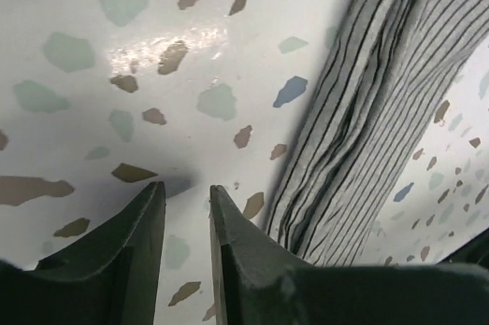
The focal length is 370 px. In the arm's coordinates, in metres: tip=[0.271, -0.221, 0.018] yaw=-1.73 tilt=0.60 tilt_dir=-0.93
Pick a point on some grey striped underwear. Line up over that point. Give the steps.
Grey striped underwear: at (426, 7)
Where the gripper would land: (178, 181)
Gap right in the picture: about 0.113 m
Gap up in the picture: about 0.069 m
Picture right, in the arm's axes = (cos(yaw), sin(yaw)) = (cos(-1.73), sin(-1.73)) = (-0.159, -0.987)
Picture up, in the arm's axes = (-sin(yaw), cos(yaw)) = (0.987, -0.159)
Move = gap right * picture right + gap up * picture up = 0.113 * (-0.159, -0.987) + 0.069 * (0.987, -0.159) = (0.050, -0.123) m
Target = tip + move = (0.271, -0.221) + (0.050, -0.123) = (0.321, -0.344) m
Length of the move = sqrt(0.050^2 + (-0.123)^2) = 0.133 m
Lined up before moving (within 0.02 m)? 0.133 >= 0.02, so no
